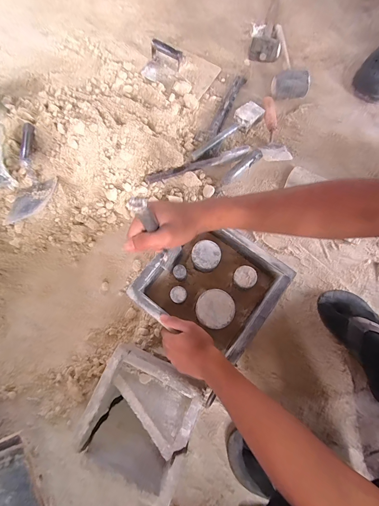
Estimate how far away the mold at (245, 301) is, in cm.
54.1
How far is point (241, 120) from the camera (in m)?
0.72
